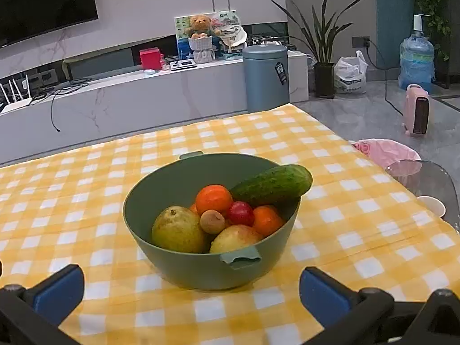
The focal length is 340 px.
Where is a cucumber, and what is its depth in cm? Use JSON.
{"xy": [278, 185], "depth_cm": 33.0}
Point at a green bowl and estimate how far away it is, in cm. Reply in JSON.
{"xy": [176, 183], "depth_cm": 44.7}
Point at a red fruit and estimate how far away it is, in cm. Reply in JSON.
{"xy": [241, 211], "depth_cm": 36.5}
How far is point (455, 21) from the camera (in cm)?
177.8
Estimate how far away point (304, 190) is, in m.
0.31
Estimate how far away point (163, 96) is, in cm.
189.0
